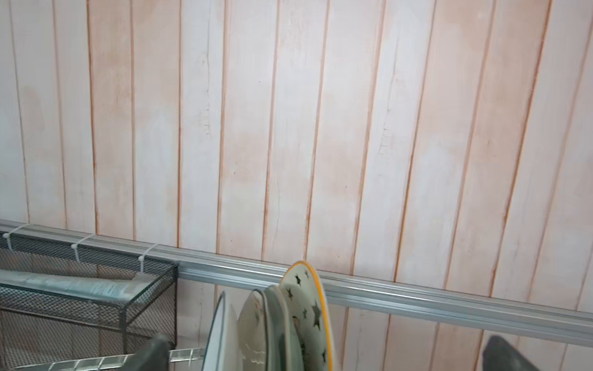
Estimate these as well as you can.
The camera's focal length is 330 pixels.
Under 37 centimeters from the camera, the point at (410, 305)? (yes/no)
no

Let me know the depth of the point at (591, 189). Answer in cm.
It's about 41.1 centimeters away.

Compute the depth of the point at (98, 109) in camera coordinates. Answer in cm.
54.4 centimeters or so.

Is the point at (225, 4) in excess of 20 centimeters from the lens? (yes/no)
yes

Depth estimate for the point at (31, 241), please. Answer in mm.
561 millimeters.

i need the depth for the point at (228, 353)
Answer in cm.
The point at (228, 353) sits about 24.9 centimeters away.

